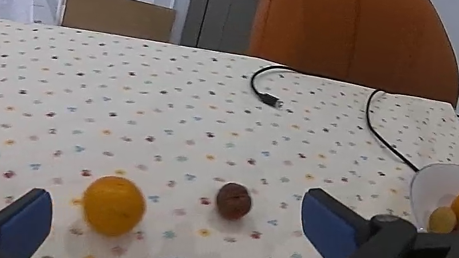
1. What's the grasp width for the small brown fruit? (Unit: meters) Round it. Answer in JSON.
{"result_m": 0.03}
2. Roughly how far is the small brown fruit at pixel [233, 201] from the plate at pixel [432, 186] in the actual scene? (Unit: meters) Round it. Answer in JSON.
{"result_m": 0.19}
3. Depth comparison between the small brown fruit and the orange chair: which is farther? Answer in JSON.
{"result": "orange chair"}
